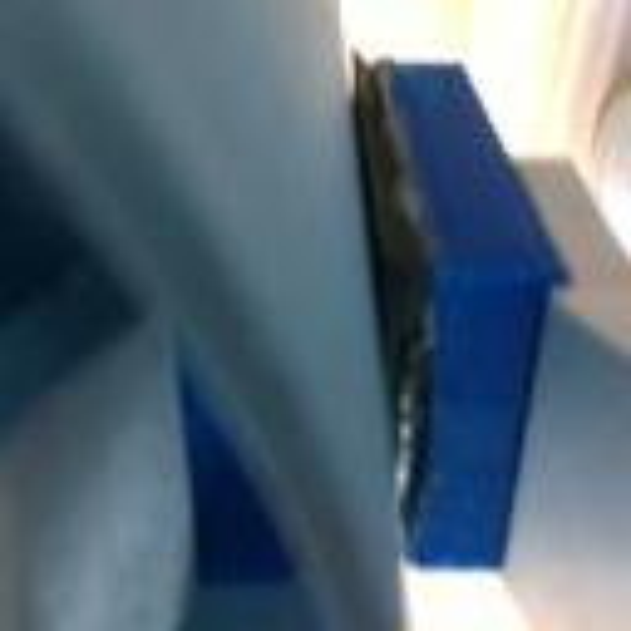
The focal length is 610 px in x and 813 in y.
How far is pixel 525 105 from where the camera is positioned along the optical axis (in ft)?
1.82

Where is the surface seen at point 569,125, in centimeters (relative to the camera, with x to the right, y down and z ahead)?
(23.3, -13.0, 56.6)

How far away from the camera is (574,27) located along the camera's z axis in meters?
0.54

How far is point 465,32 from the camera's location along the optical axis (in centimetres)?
53.1

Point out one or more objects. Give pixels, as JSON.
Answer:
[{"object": "blue wall", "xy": [475, 298]}]

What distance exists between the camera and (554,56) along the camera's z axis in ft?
1.79

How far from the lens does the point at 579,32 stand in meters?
0.54

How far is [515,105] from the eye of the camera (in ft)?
1.82

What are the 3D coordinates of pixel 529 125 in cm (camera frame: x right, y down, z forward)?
(19.6, -12.9, 56.1)

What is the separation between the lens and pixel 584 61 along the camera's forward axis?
0.55m

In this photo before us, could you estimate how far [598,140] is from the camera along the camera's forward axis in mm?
573
